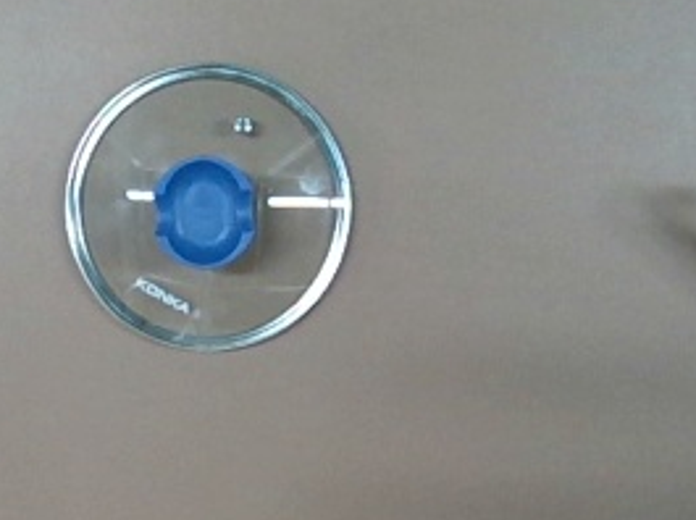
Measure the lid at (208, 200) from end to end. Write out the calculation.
True span ≈ 17.1 cm
Edge pixels: (208, 66), (208, 350)
Span in the image = 350 - 66 = 284 px
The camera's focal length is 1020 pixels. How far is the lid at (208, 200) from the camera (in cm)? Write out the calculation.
Distance from the camera = focal length · true span / span in the image = 1020 · 17.1 / 284 = 61.4 cm
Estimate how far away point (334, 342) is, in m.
0.636
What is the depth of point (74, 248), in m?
0.627
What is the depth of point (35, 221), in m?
0.628
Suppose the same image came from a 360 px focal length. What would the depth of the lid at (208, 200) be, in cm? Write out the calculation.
Distance from the camera = focal length · true span / span in the image = 360 · 17.1 / 284 = 21.7 cm
